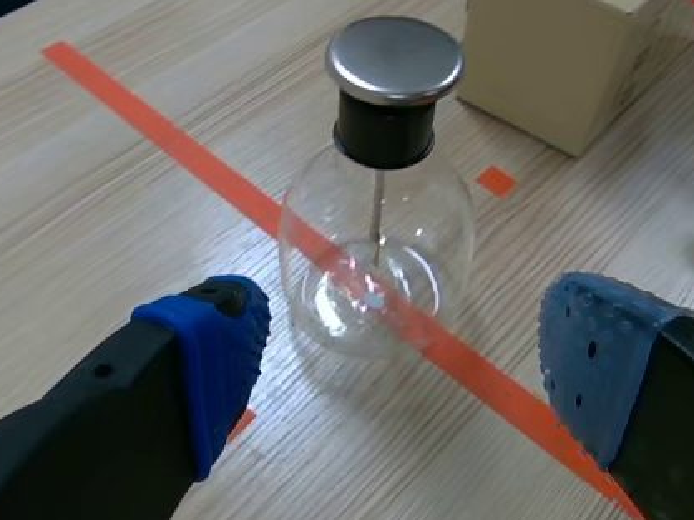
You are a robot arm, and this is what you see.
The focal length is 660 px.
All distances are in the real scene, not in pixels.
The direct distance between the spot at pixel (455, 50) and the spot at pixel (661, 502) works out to 17 centimetres.
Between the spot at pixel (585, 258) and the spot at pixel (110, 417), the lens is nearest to the spot at pixel (110, 417).
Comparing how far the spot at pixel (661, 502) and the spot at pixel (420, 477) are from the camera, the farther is the spot at pixel (420, 477).
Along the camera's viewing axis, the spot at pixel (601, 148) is 42 centimetres out.
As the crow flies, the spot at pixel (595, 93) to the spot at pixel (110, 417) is 36 centimetres.
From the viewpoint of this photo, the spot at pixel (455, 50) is 23 centimetres away.
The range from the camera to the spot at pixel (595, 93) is 38 centimetres.
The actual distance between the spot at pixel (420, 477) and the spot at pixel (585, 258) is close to 16 centimetres.
